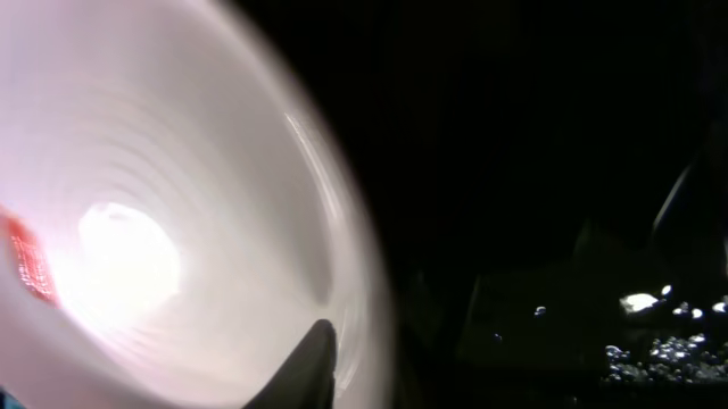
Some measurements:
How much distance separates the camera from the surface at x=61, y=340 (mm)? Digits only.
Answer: 136
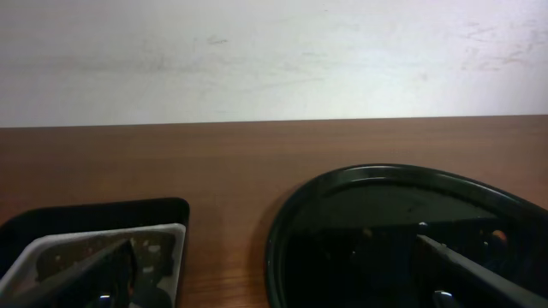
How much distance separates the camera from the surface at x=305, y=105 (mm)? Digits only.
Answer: 630
